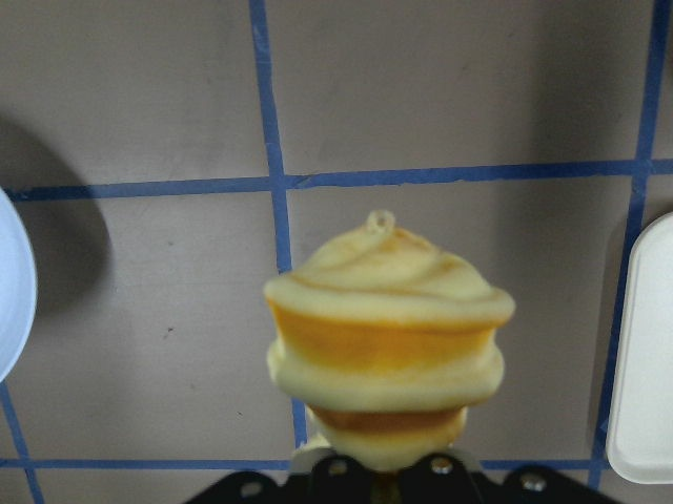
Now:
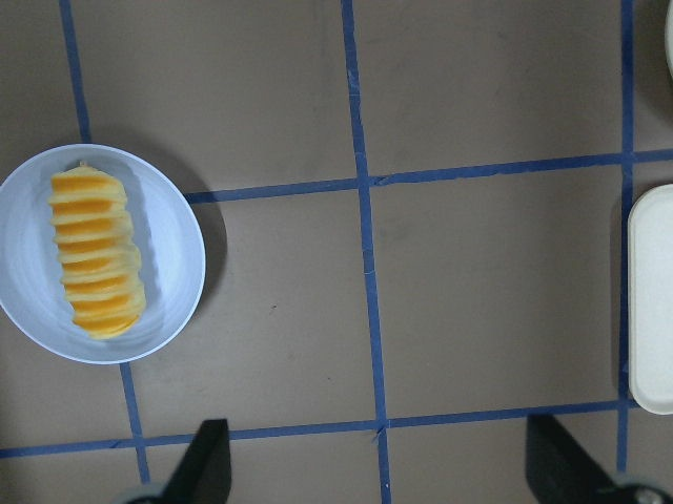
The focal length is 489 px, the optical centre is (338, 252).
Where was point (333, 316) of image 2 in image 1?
[243, 345]
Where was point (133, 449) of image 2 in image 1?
[21, 470]
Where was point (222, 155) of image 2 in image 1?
[91, 139]
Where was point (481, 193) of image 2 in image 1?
[435, 205]
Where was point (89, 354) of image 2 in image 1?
out of view
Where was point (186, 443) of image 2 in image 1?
[80, 469]
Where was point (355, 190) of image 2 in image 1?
[268, 193]
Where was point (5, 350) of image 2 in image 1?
out of view
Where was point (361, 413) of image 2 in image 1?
[279, 452]
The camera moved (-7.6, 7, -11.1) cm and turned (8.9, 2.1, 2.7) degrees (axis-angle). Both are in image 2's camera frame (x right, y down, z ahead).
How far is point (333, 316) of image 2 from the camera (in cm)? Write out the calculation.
In image 1: (243, 345)
Lens distortion: small
Without the rotation = (243, 345) rotated by (-8.9, -2.1, -2.7) degrees = (226, 433)
Parallax in y = 433 - 316 = 117 px
Pixels from centre = 433 - 252 = 181 px
Depth = (focal length × move down - pixels from centre × move ahead) / parallax = (489 × 7 - 181 × (-11.1)) / 117 = (3423 - (-2009.1)) / 117 = 5432.1 / 117 = 46.4 cm
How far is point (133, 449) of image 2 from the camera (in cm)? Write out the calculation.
In image 1: (21, 470)
Lens distortion: small
Without the rotation = (21, 470) rotated by (-8.9, -2.1, -2.7) degrees = (-22, 594)
Parallax in x = -22 - 133 = -155 px
Pixels from centre = -22 - 338 = -360 px
Depth = (focal length × move right - pixels from centre × move ahead) / parallax = (489 × (-7.6) - (-360) × (-11.1)) / (-155) = (-3716.4 - 3996) / (-155) = -7712.4 / (-155) = 49.8 cm
